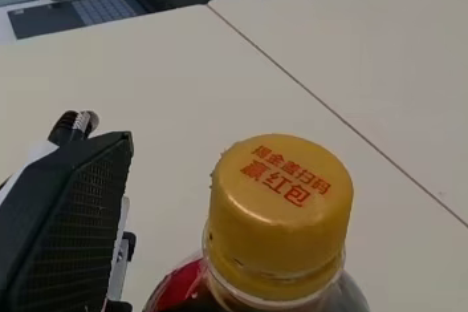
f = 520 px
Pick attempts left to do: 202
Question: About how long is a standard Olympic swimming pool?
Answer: An Olympic swimming pool is 50 metres long.

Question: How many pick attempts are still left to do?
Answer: 202 pick attempts

Question: Please tell me the depth of the yellow-orange cap at (277, 198) as seen from the camera. Report lengths in centimetres.
Answer: That's 9 cm.

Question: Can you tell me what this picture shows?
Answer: It shows a close view of a bottle with a gold cap printed with red Chinese characters, on a pale tabletop, with a dark ridged gripper part at the left and part of a laptop keyboard at the top.

Question: Is the yellow-orange cap at (277, 198) more than 5 cm in width?
Answer: Nope.

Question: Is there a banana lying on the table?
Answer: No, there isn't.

